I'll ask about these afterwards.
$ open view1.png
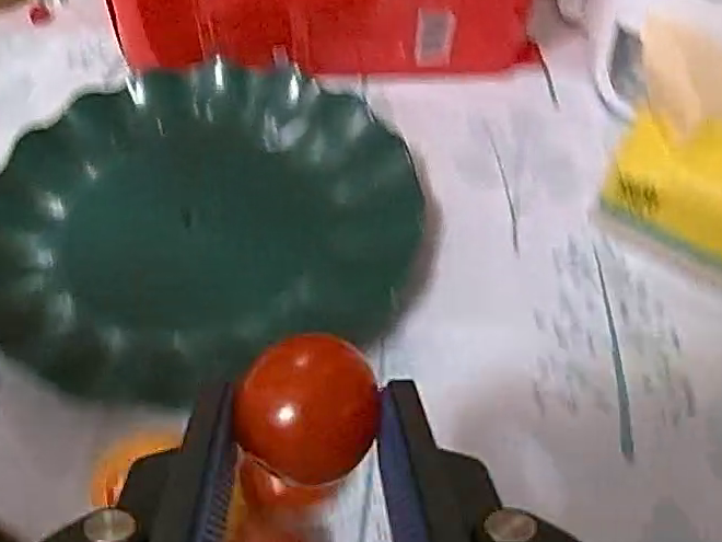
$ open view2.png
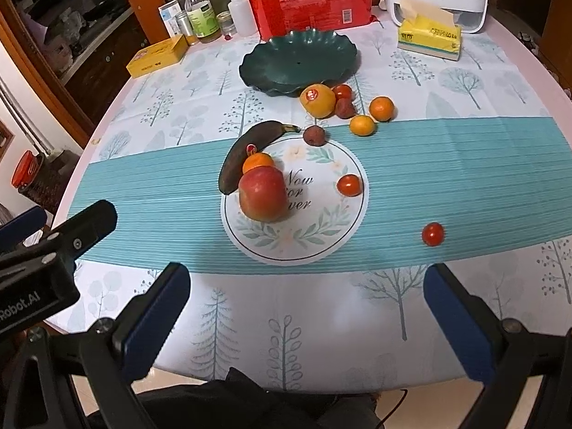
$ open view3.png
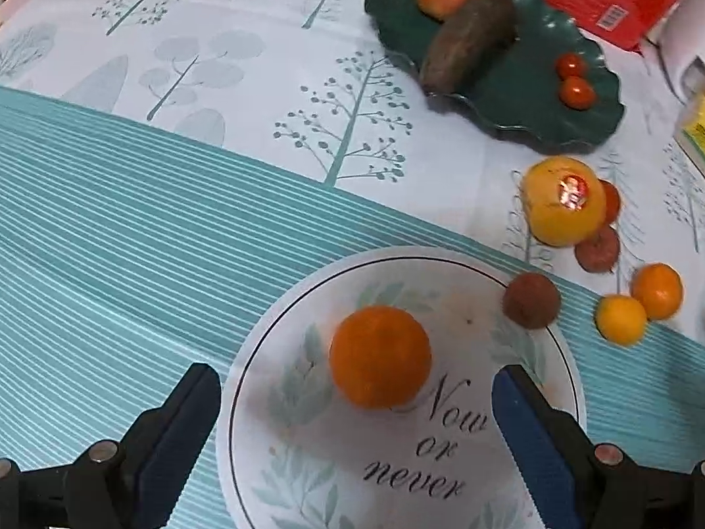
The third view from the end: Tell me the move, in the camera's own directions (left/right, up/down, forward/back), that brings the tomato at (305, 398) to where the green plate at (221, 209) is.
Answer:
46 millimetres left / 37 millimetres up / 252 millimetres forward
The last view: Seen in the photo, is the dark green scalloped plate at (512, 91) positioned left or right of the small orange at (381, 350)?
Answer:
right
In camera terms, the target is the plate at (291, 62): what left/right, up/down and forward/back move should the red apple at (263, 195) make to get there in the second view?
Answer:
17 millimetres right / 269 millimetres up / 235 millimetres forward
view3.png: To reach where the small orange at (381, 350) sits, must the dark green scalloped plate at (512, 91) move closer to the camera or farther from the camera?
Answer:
closer
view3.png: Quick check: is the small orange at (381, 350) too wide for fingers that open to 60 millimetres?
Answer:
no
